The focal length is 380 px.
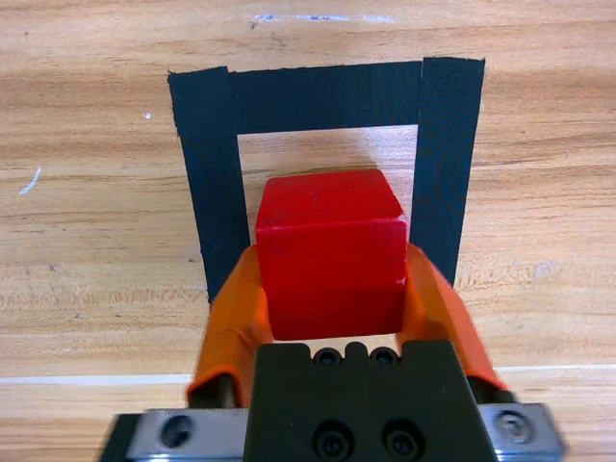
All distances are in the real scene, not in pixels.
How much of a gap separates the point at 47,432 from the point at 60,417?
0.015 meters

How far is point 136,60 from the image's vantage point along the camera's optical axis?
122 millimetres

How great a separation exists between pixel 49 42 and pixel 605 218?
204 mm

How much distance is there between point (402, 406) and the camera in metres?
0.061

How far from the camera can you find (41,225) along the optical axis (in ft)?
0.481

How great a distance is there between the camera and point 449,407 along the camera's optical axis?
0.200 feet

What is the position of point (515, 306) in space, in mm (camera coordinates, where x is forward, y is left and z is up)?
(159, -88, -31)

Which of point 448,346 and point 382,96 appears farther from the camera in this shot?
point 382,96

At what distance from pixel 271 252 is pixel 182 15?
0.079 meters

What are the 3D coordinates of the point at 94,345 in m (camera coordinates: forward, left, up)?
(0.171, 0.097, -0.051)

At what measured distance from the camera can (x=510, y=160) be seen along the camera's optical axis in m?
0.133

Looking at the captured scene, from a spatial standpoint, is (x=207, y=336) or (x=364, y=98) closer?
(x=207, y=336)

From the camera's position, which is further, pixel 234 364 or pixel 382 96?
pixel 382 96

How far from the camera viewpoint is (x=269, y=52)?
0.120 m

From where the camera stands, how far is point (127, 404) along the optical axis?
18.6 centimetres

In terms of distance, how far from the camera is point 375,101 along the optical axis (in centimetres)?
12.6

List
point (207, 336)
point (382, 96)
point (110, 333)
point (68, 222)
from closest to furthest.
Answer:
1. point (207, 336)
2. point (382, 96)
3. point (68, 222)
4. point (110, 333)

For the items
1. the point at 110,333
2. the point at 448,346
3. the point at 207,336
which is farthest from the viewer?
the point at 110,333

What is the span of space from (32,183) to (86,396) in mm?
109

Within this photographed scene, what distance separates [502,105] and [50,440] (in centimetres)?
26.3

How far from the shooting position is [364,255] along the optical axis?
10.4cm

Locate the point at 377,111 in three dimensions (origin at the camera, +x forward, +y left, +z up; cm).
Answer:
(12.7, -2.4, 4.1)

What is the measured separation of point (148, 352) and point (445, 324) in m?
0.136
